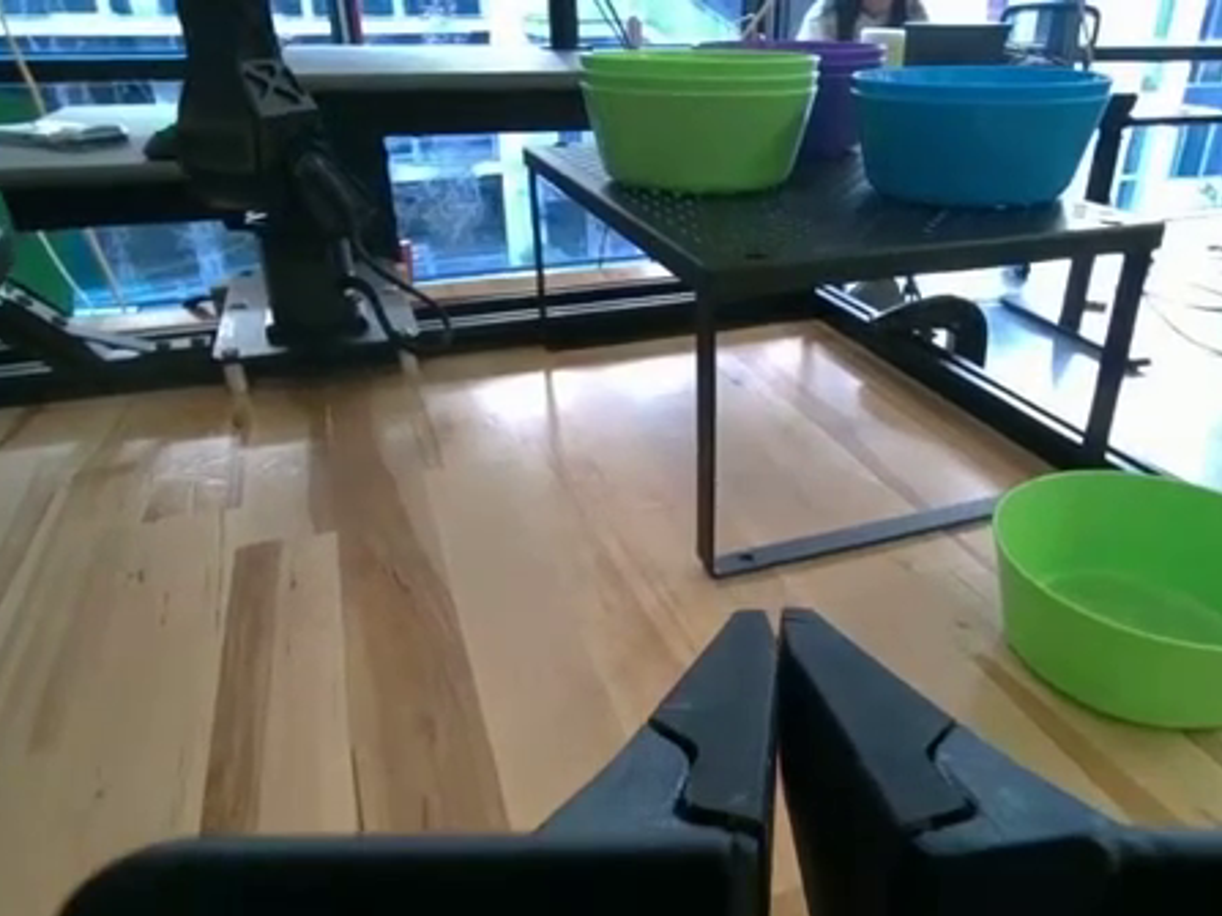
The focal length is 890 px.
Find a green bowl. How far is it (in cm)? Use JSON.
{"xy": [1176, 600], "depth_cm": 36.7}
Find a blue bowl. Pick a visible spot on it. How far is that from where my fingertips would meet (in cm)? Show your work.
Where the fingertips would meet: pixel (781, 647), depth ≈ 10.9 cm
Blue bowl: pixel (963, 154), depth ≈ 39.6 cm
Ahead = object depth - fingertip depth = 39.6 - 10.9 = 28.7 cm
Right of the fingertips ≈ 11.0 cm
Down from the fingertips ≈ -17.2 cm
Straight-line distance = √(ahead² + right² + down²) = √(28.7² + 11.0² + (-17.2)²) = 35.2 cm
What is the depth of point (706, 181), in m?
0.429
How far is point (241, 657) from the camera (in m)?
0.339
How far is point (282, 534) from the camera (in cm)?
41.6
